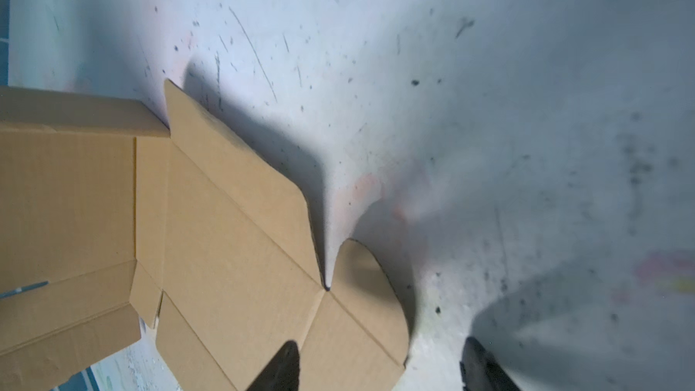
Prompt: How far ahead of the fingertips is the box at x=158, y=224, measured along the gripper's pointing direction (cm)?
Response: ~11.9cm.

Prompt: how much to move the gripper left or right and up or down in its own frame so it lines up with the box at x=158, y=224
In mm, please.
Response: 179mm left / 23mm down.

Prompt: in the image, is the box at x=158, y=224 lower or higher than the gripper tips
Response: Higher.

